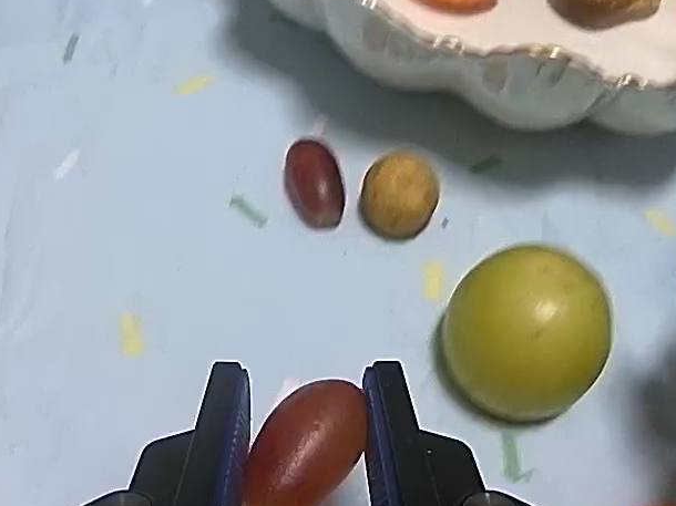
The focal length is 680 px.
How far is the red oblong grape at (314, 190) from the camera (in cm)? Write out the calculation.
Physical size ≈ 3.2 cm
Opposite edges: (304, 138), (322, 228)
Size in pixels = √((322 - 304)² + (228 - 138)²) = 92 px
Depth = focal length · physical size / size in pixels = 680 · 3.2 / 92 = 23.7 cm
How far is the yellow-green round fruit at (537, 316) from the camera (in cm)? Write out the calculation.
Physical size ≈ 4.6 cm
Opposite edges: (475, 403), (578, 261)
Size in pixels = √((578 - 475)² + (403 - 261)²) = 175 px
Depth = focal length · physical size / size in pixels = 680 · 4.6 / 175 = 17.9 cm
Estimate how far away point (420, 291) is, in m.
0.213
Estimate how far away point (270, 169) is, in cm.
24.4
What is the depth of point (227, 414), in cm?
10.1
